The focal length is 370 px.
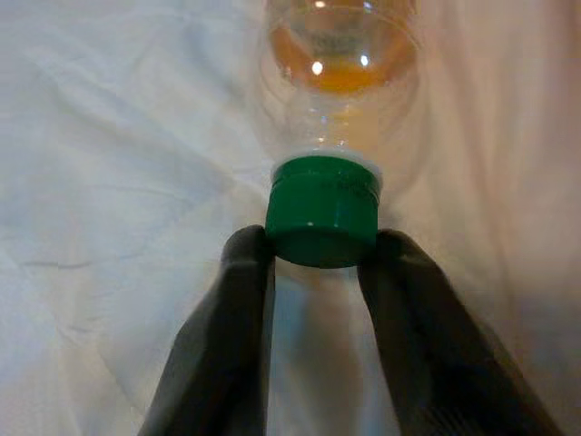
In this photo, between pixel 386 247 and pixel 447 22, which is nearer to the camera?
pixel 386 247

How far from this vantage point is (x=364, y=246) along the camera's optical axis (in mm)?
92

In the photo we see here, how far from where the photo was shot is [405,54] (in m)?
0.136

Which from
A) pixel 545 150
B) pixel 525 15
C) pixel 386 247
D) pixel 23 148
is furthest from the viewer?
pixel 23 148

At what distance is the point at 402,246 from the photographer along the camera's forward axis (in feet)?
0.301

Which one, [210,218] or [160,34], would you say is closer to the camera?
[210,218]

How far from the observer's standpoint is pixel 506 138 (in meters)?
0.121

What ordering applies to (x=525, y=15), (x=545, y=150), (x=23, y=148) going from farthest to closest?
(x=23, y=148), (x=525, y=15), (x=545, y=150)

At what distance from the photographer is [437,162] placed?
121 millimetres

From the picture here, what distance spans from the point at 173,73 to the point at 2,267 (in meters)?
0.108

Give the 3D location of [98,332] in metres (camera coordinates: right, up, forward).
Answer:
(-0.062, -0.038, 0.118)

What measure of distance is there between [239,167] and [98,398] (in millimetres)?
87

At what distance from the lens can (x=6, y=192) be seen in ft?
0.514

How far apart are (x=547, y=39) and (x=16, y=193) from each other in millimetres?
217

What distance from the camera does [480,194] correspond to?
0.115 metres

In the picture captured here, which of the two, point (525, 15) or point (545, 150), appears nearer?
point (545, 150)

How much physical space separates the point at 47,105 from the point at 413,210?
0.176 meters

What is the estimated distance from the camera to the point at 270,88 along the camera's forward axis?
0.147 metres

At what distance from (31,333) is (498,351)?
0.463ft

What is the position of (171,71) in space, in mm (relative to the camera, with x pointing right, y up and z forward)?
(-56, 68, 172)

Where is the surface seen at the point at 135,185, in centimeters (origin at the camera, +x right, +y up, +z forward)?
(-6.0, 1.1, 14.2)

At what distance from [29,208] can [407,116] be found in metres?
0.153

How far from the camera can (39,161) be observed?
0.160 m
